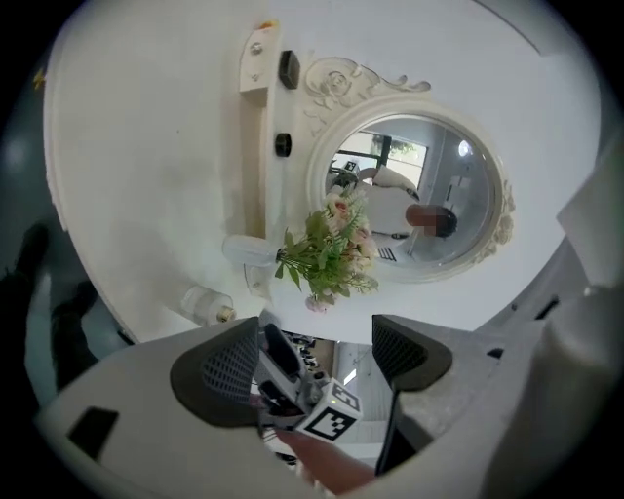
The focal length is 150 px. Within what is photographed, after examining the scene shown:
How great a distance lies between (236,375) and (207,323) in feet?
0.558

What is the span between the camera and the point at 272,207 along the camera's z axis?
0.997 ft

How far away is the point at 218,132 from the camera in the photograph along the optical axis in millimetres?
196

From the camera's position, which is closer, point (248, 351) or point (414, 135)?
point (248, 351)

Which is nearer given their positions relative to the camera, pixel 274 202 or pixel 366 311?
pixel 274 202

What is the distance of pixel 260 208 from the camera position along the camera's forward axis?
0.389m

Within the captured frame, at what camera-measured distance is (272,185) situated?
0.928 feet

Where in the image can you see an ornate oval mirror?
[418,194]

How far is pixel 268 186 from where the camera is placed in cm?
27.3

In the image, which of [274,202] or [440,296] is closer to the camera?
[274,202]

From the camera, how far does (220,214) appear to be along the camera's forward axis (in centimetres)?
26.4

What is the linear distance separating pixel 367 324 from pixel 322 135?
0.781 meters

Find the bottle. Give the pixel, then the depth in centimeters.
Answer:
[207,304], 18.6 centimeters

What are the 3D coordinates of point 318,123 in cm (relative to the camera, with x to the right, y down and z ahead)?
(1.3, -29.1, 28.6)

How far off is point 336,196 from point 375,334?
24.0 cm

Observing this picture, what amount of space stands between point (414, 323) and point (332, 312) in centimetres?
63.7

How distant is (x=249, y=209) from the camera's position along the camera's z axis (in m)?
0.353

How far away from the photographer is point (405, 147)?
0.315 meters

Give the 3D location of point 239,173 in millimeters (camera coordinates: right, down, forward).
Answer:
(-162, -161, 286)
